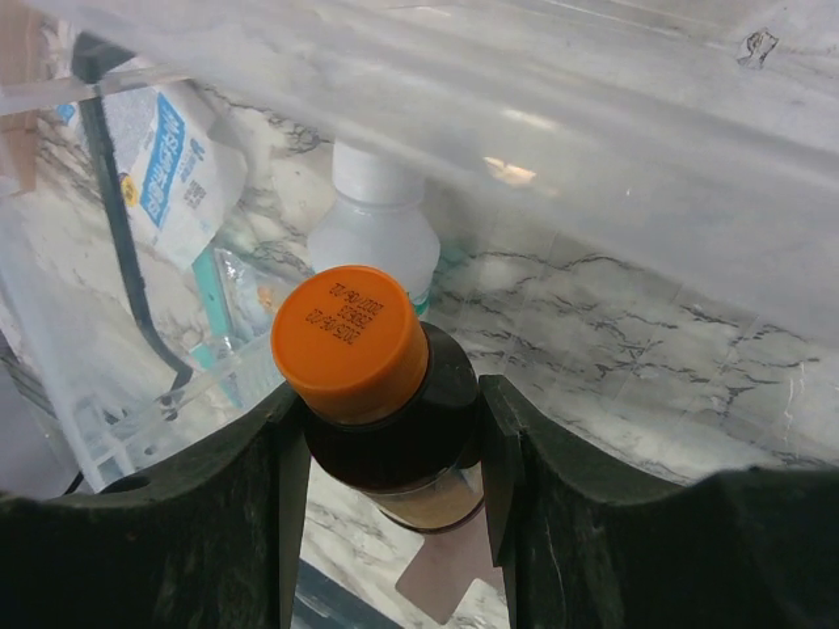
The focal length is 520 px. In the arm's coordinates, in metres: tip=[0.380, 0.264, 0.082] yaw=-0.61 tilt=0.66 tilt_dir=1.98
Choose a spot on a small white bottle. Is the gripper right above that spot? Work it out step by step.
Small white bottle: pixel (376, 226)
Spot straight below the gripper: (493, 290)
Offset right in the picture ≈ -0.023 m
Offset up in the picture ≈ 0.034 m
Picture right, in the arm's axes = (cos(yaw), sin(yaw)) = (cos(-0.61), sin(-0.61)) = (0.820, -0.573)
Picture up, in the arm's axes = (-sin(yaw), cos(yaw)) = (0.573, 0.820)
Move = offset right * picture right + offset up * picture up = -0.023 * (0.820, -0.573) + 0.034 * (0.573, 0.820) = (0.001, 0.041) m
Goal = tip + move = (0.380, 0.264) + (0.001, 0.041) = (0.381, 0.305) m
Distance to move = sqrt(0.001^2 + 0.041^2) = 0.041 m
Lined up (within 0.02 m)? 0.041 >= 0.02, so no
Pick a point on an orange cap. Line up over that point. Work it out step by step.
Orange cap: pixel (348, 337)
Spot straight below the gripper: (493, 290)
Offset right in the picture ≈ 0.013 m, ignoring height (the point only appears left of the landing spot because of the viewpoint)
Offset up in the picture ≈ 0.039 m, ignoring height (the point only appears below the landing spot because of the viewpoint)
Picture right, in the arm's axes = (cos(yaw), sin(yaw)) = (cos(-0.61), sin(-0.61)) = (0.820, -0.573)
Picture up, in the arm's axes = (-sin(yaw), cos(yaw)) = (0.573, 0.820)
Move = offset right * picture right + offset up * picture up = 0.013 * (0.820, -0.573) + 0.039 * (0.573, 0.820) = (0.033, 0.025) m
Goal = tip + move = (0.380, 0.264) + (0.033, 0.025) = (0.413, 0.289) m
Distance to move = sqrt(0.033^2 + 0.025^2) = 0.041 m
Lined up before the move (within 0.02 m)? 0.041 >= 0.02, so no
